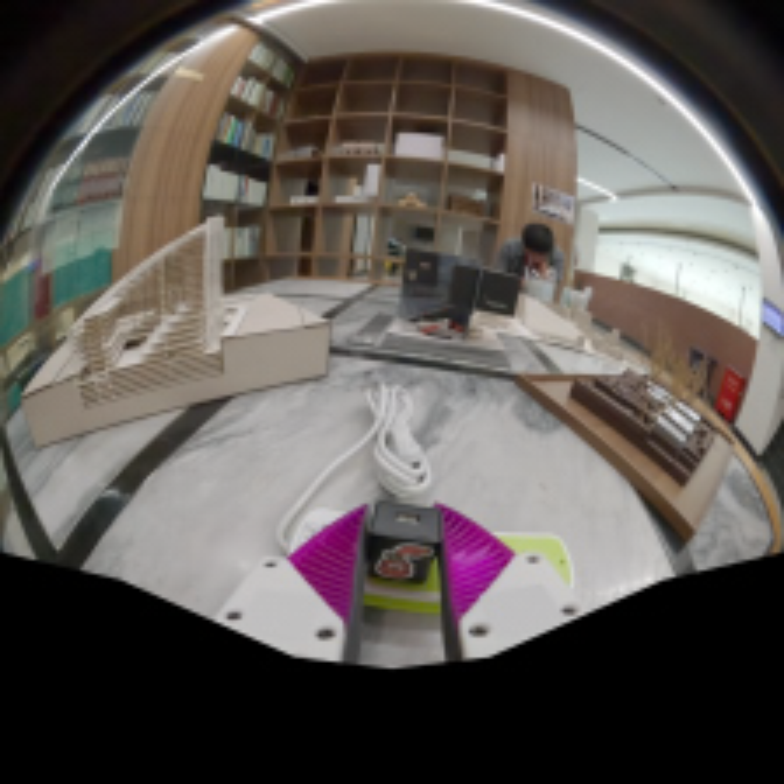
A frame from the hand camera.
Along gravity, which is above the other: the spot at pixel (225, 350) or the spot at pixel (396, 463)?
spot at pixel (225, 350)
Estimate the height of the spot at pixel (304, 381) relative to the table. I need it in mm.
0
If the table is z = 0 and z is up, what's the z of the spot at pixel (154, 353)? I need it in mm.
86
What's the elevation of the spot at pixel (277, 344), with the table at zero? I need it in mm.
66
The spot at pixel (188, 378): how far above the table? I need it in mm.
43
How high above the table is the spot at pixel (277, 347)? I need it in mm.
62
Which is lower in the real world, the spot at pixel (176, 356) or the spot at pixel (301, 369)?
spot at pixel (301, 369)
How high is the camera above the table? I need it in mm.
206
